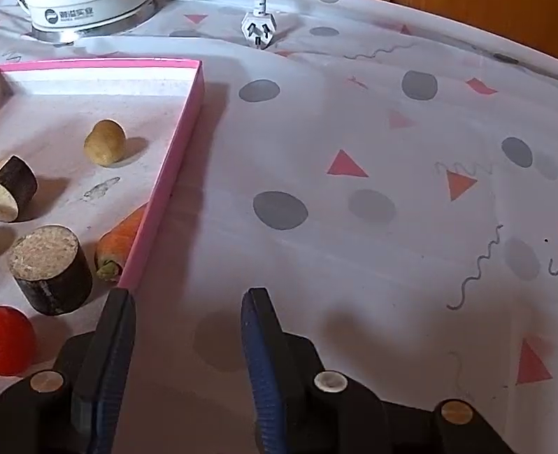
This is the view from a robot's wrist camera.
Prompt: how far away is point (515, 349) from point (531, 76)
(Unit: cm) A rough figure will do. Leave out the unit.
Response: 35

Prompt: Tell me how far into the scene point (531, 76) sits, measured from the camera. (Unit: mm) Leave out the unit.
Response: 406

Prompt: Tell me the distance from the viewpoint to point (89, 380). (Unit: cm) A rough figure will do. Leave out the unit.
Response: 7

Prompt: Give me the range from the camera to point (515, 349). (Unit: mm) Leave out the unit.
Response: 199

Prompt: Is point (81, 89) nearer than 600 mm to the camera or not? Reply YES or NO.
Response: YES

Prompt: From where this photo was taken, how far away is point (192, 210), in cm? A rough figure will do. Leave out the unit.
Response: 23

